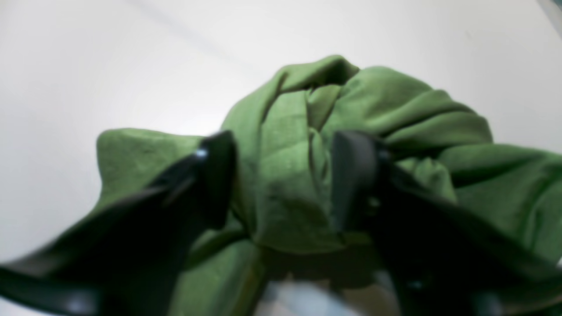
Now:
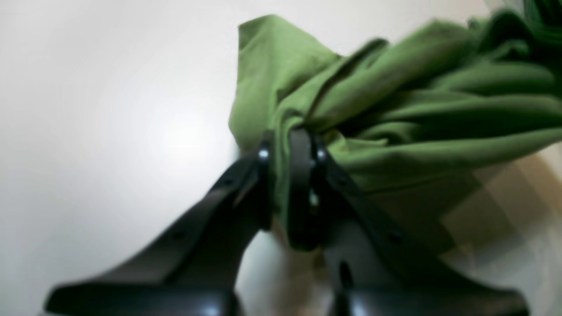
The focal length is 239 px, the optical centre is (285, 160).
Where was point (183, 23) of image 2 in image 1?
[94, 87]
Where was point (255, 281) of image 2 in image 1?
out of view
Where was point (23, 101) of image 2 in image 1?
out of view
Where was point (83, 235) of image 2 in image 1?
out of view
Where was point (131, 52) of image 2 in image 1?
[21, 129]
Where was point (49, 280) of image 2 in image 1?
out of view
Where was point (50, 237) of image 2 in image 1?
out of view
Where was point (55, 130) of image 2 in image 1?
out of view
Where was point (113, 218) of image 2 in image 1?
out of view
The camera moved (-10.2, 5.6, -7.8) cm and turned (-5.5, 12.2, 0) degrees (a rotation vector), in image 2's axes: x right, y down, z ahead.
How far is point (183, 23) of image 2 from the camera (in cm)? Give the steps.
Same point in image 1: (94, 87)
Lens distortion: small
With the camera's turn undone = (94, 87) rotated by (5.5, -12.2, 0) degrees = (-20, 39)
Shift in x = -20 - 183 = -203 px
Pixels from centre = -20 - 285 = -305 px
Depth = (focal length × move right - pixels from centre × move ahead) / shift = (239 × (-10.2) - (-305) × (-7.8)) / (-203) = (-2437.8 - 2379) / (-203) = -4816.8 / (-203) = 23.7 cm
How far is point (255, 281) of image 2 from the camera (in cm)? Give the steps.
Same point in image 1: out of view, so can't triangulate
Estimated depth ≈ 16.3 cm
